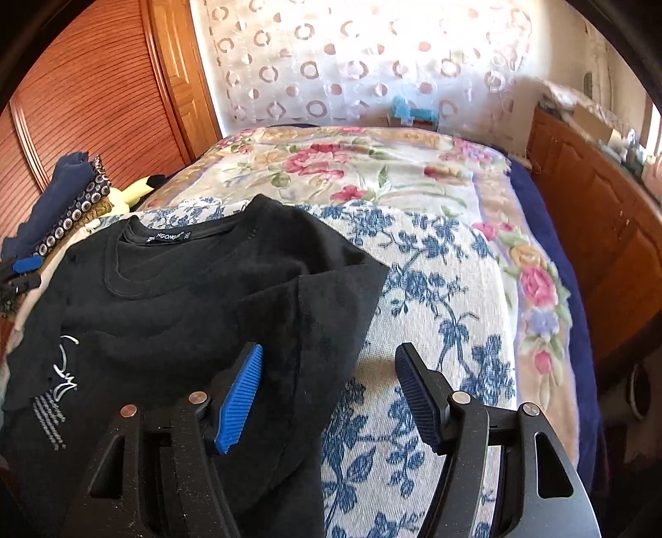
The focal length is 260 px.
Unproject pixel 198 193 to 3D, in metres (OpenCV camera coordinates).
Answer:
(-0.460, -0.307, 0.759)

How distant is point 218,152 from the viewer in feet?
3.215

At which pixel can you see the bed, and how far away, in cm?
(434, 264), 15.4 cm

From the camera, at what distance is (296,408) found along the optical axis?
10.4cm

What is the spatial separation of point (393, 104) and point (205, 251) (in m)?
1.770

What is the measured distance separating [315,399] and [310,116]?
198.2cm

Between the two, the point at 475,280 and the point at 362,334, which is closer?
the point at 362,334

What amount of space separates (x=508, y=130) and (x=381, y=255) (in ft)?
6.209

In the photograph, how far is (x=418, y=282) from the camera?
148mm

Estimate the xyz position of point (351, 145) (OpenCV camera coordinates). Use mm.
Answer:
(79, -529, 891)

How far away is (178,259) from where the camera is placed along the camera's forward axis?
6.76 inches

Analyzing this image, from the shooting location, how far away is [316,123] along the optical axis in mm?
1647

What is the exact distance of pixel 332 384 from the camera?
0.357ft

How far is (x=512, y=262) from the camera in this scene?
1.583 ft

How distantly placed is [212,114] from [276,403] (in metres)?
2.370

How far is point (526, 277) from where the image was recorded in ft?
1.487

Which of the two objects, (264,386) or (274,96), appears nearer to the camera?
(264,386)

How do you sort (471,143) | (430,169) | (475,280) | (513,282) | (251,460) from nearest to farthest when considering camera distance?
(251,460) → (475,280) → (513,282) → (430,169) → (471,143)
